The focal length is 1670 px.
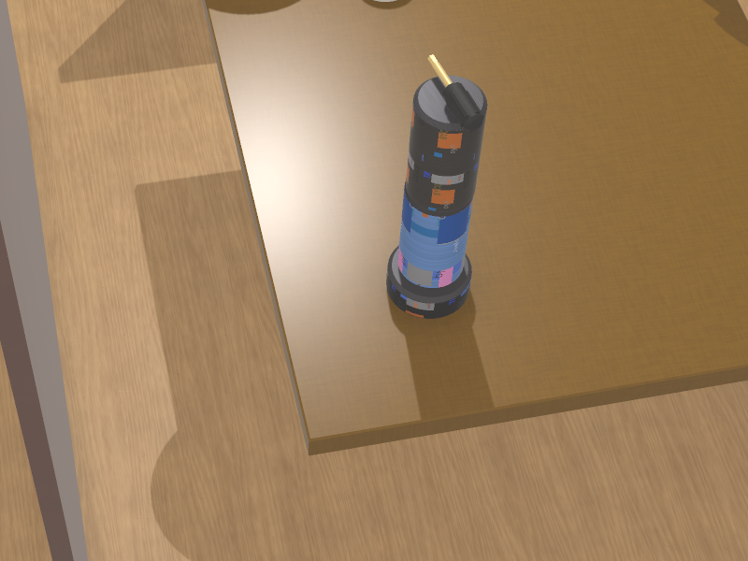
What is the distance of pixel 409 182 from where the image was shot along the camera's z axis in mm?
1547

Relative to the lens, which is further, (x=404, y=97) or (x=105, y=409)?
(x=105, y=409)

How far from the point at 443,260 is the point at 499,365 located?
0.121 m

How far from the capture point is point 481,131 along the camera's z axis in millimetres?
1485

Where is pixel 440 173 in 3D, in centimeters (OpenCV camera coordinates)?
(6.0, -9.7, 150.7)

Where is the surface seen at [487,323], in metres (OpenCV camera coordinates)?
(0.114, 0.043, 1.675)

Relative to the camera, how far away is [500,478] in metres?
2.280

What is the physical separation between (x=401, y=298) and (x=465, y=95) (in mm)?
281

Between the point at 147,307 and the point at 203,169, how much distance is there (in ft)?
0.897

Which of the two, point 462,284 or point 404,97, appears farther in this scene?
point 404,97

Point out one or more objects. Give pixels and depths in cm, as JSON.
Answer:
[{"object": "screwdriver", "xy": [458, 100], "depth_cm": 144.8}]

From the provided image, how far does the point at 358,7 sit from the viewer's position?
1938 millimetres

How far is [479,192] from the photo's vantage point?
1.778m

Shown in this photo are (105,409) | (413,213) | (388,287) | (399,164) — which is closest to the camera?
(413,213)

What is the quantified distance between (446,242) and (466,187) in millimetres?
79

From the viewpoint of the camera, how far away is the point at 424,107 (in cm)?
146.8

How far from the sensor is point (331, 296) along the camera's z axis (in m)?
1.687

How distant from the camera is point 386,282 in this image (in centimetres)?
168.8
